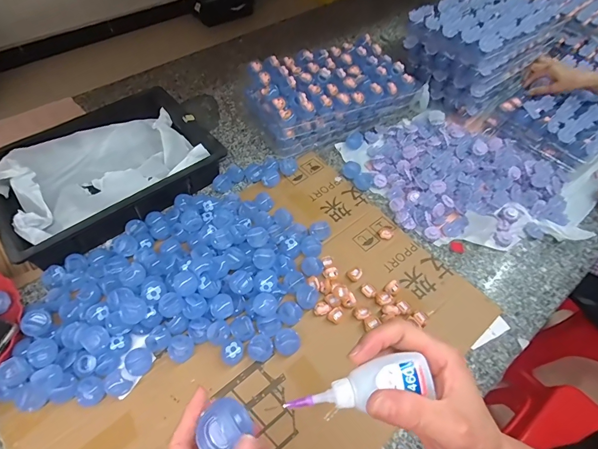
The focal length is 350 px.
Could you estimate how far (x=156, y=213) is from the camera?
29.06 inches

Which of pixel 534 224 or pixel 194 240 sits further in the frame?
pixel 534 224

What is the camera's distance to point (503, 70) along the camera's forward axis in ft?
3.058

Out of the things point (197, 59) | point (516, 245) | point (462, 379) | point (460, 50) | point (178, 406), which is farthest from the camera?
point (197, 59)

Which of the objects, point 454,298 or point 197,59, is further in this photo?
point 197,59

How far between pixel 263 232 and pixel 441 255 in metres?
0.369

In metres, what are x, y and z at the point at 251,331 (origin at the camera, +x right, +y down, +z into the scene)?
(-0.082, 0.183, 0.602)

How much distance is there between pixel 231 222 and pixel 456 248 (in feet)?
1.536

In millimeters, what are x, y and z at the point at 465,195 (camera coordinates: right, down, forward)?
(369, -65, 818)

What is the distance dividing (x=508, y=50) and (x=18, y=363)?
3.981 feet

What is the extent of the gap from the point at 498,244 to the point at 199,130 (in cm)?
68.7

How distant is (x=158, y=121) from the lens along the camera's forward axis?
87.1 centimetres

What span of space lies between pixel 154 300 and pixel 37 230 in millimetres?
303

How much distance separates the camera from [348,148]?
91.9cm

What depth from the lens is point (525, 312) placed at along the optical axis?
0.691 meters

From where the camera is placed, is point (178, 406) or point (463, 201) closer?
point (178, 406)

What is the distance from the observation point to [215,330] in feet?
1.940

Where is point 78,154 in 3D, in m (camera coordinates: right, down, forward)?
(-0.508, -0.161, 0.781)

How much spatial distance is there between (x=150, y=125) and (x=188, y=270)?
46.2cm

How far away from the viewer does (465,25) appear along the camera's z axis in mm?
897

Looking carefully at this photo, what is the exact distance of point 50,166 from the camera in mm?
736

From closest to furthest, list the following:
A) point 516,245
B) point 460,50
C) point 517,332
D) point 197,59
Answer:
point 517,332
point 516,245
point 460,50
point 197,59

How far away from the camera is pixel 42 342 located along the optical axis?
1.788 ft
